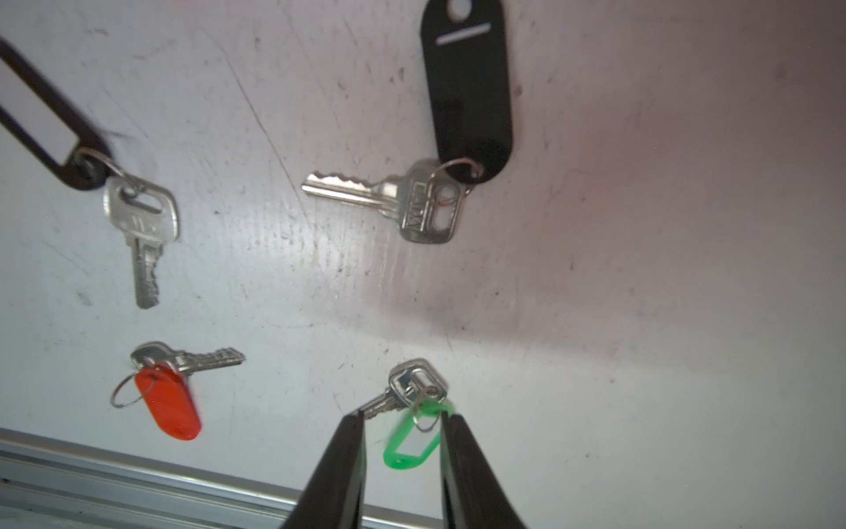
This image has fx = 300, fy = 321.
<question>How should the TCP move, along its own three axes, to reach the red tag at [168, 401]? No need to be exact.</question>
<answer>12 cm to the left, 4 cm down and 4 cm forward</answer>
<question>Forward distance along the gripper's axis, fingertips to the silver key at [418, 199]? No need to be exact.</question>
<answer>approx. 4 cm</answer>
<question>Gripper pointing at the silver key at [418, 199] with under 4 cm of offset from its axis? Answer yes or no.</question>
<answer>no</answer>
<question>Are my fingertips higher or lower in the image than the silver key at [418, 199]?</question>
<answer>lower</answer>
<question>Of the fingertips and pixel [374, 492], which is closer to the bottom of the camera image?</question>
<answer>pixel [374, 492]</answer>
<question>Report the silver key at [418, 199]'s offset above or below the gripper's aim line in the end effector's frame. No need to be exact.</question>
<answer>6 cm up</answer>
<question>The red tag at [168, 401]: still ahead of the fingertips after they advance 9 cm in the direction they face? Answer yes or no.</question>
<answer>no</answer>
